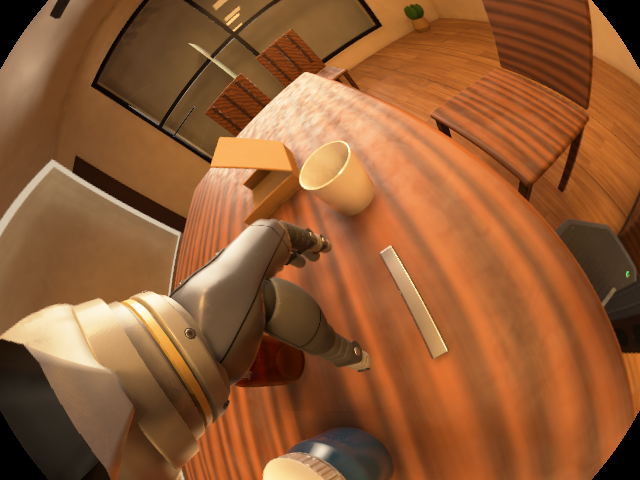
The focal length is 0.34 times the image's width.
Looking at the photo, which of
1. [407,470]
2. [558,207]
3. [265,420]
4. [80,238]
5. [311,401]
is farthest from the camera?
[80,238]

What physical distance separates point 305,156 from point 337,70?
5.123 feet

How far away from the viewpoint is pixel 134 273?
2.865m

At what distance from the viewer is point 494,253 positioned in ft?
0.531

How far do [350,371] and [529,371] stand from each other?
0.597 ft

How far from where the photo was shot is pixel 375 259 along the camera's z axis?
0.804ft

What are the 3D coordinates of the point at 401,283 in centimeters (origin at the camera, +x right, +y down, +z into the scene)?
(8.3, 4.4, 20.9)

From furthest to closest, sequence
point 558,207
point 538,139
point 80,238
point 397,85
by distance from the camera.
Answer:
point 80,238, point 397,85, point 558,207, point 538,139

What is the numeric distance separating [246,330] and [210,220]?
688 mm

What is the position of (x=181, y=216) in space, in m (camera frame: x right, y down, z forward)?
(-2.482, -0.421, 3.360)

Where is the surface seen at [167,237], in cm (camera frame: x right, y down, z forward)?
(-331.2, -5.4, 394.7)

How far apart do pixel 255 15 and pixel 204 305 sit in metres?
3.151

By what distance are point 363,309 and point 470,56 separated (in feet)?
7.960

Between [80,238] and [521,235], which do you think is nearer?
[521,235]

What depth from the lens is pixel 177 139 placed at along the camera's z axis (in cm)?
241.1

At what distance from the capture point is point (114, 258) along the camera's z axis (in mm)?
2620

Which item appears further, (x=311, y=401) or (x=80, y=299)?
(x=80, y=299)

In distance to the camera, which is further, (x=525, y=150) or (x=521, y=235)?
(x=525, y=150)

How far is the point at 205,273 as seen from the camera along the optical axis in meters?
0.082

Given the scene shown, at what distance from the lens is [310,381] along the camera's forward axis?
22.7cm

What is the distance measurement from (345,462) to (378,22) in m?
3.684

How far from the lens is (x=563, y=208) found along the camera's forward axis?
1.763ft

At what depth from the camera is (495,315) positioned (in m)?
0.141
